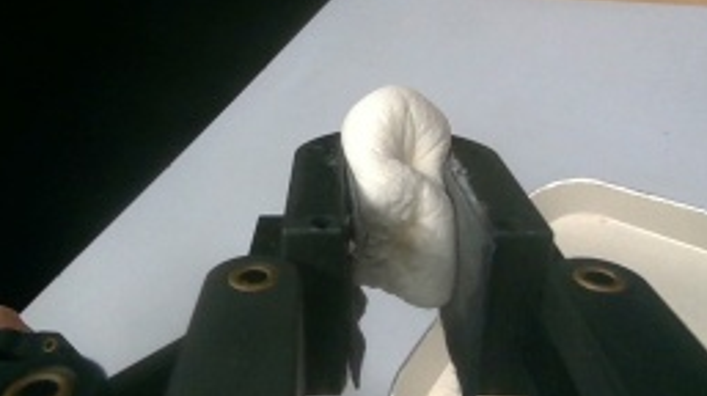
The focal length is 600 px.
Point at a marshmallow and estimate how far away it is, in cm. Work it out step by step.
Location: (394, 127)
Endpoints: (393, 86), (404, 297)
Size in pixels = √((404 - 393)² + (297 - 86)²) = 211 px
True size ≈ 4.2 cm
Distance from the camera = focal length × true size / size in pixels = 600 × 4.2 / 211 = 11.9 cm
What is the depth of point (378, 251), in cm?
10.1
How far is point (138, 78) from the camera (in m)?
0.953
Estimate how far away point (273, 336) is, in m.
0.062
